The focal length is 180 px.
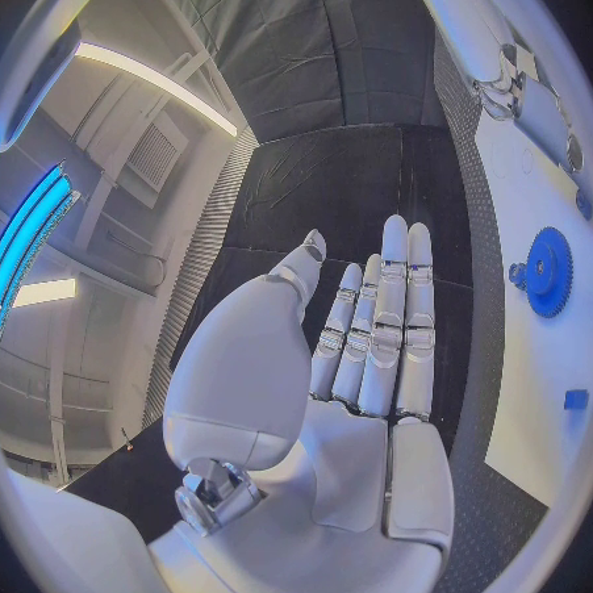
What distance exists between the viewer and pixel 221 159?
1578 mm

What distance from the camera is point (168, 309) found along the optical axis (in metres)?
1.275

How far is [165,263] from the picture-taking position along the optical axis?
1.385 m

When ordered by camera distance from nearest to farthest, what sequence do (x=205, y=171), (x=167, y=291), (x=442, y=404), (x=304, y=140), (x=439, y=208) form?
(x=442, y=404)
(x=439, y=208)
(x=304, y=140)
(x=167, y=291)
(x=205, y=171)

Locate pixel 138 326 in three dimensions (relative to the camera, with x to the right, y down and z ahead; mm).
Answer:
(-1419, 219, 1216)

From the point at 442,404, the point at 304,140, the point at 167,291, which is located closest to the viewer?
the point at 442,404

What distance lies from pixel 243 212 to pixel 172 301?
86.0cm

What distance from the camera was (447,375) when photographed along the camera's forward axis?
0.476m

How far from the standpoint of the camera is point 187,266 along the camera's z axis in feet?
4.270

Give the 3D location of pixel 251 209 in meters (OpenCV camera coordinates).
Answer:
(-0.284, -0.442, 1.057)

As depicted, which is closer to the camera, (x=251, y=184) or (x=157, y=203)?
(x=251, y=184)

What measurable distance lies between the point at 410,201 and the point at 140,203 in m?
2.182

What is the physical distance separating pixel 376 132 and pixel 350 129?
6.87 inches

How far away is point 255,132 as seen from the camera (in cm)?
116.9

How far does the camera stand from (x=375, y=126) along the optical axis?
866mm

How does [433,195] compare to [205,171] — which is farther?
[205,171]

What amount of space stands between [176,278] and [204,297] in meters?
0.574

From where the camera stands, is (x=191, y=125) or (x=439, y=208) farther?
(x=191, y=125)

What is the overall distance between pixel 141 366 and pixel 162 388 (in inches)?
14.25

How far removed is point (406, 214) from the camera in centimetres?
66.2

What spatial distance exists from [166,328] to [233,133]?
1.669m

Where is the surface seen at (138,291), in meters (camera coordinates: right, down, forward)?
(-1.432, -0.038, 1.236)

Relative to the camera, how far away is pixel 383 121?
888 mm
